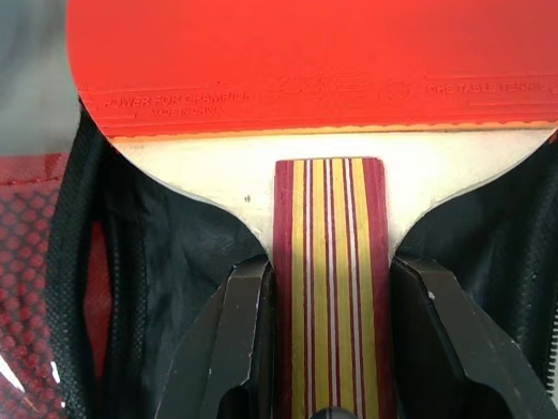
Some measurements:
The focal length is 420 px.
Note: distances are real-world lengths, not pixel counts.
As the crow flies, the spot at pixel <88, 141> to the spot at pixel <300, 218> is 7 centimeters.
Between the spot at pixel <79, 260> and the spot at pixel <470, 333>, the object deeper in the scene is the spot at pixel <79, 260>.
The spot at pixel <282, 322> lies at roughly 8 centimeters from the camera.
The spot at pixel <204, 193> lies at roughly 10 centimeters from the camera.
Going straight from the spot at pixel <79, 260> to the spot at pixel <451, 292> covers 9 centimeters.
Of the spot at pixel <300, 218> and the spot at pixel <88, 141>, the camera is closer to the spot at pixel <300, 218>.
